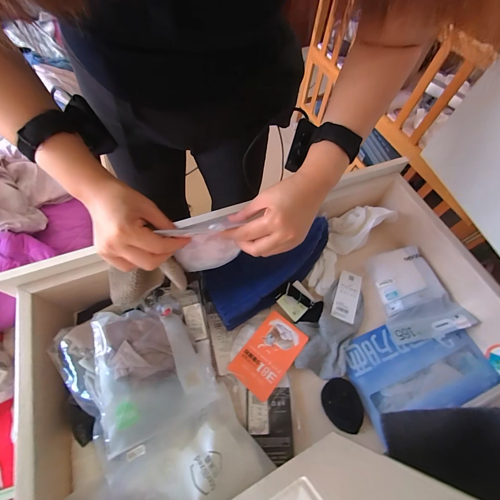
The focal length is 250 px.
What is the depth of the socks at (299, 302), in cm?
47.2
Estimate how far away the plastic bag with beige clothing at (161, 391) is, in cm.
36.7
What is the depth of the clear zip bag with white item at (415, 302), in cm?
47.3
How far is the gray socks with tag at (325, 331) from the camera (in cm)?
47.2
